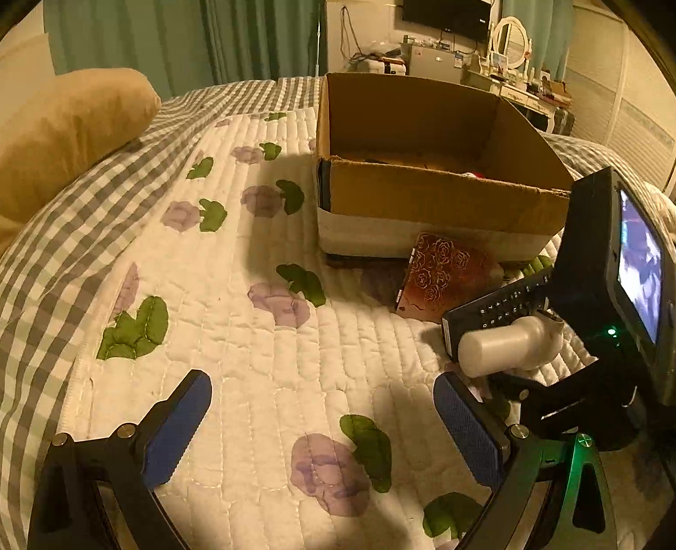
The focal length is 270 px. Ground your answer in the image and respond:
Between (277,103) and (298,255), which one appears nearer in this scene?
(298,255)

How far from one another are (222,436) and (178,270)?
0.103m

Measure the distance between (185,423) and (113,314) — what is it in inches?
2.98

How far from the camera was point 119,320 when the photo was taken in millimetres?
104

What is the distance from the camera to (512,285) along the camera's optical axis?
0.631 feet

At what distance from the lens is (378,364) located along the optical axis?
0.575 feet

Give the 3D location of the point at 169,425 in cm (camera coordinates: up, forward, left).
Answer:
(-4.6, 6.4, 5.3)

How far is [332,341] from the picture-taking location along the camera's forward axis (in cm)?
18.0

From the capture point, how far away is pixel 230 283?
0.586 feet

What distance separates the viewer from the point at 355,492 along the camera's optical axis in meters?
0.109

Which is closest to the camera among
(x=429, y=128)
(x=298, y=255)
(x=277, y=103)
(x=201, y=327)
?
(x=201, y=327)

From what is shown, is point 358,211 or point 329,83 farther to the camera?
point 329,83

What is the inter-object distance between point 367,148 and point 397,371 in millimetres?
272

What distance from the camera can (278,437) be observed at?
12.0 cm

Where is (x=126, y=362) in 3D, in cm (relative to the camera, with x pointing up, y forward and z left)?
(-4.0, 9.6, 10.0)

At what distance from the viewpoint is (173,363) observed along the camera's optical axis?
11.1cm

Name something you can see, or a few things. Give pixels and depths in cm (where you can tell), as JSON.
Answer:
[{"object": "checked sheet", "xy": [33, 267]}, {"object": "tan pillow", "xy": [42, 137]}, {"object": "flowered quilt", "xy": [266, 346], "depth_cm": 15.7}, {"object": "mirror", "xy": [510, 38]}, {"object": "TV", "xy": [447, 11]}]

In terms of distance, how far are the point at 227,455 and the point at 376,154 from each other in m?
0.339
